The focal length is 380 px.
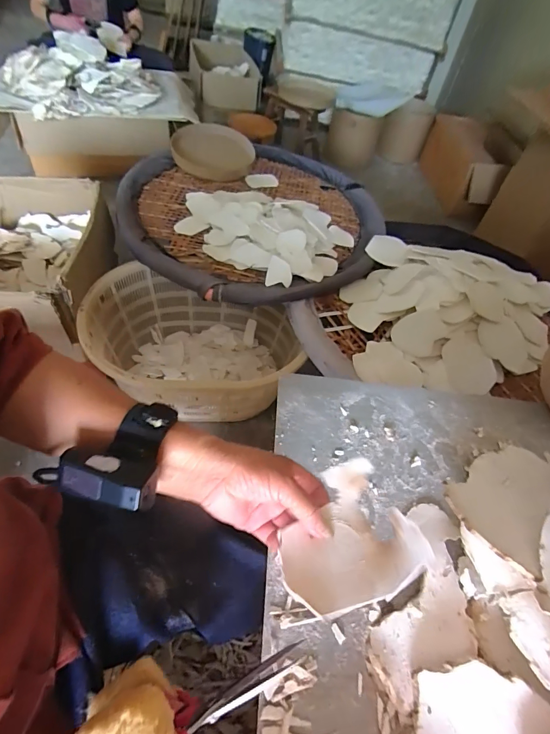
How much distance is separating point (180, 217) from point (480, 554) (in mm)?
1211

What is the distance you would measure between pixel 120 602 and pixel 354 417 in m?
0.34

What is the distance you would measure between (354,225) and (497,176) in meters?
0.99

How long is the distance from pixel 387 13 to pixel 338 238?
1620 mm

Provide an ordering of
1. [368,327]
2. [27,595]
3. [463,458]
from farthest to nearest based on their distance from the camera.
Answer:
[368,327]
[463,458]
[27,595]

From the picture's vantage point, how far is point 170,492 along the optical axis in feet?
1.01

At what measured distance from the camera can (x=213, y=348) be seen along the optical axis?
1.22m

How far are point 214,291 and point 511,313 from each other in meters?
0.77

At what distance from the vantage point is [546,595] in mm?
295

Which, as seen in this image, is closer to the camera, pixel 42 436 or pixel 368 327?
pixel 42 436

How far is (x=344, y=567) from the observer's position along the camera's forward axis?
0.30m

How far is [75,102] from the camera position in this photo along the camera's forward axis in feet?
6.01

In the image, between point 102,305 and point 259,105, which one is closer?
point 102,305

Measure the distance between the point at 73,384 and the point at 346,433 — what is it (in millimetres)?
331

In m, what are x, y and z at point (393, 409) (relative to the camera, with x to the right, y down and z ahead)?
(0.167, 0.060, 0.528)

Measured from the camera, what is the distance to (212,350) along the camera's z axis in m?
1.21

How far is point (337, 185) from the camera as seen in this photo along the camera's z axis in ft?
4.72

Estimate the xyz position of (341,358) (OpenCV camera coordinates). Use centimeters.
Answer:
(16.5, -2.2, 93.7)

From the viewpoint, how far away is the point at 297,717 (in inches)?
12.68

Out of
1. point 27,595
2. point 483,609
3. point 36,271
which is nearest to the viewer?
point 27,595

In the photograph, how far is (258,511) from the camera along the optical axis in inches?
13.23

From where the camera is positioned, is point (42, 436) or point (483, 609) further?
point (483, 609)

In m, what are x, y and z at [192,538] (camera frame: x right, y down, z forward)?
(-0.091, 0.187, 0.410)
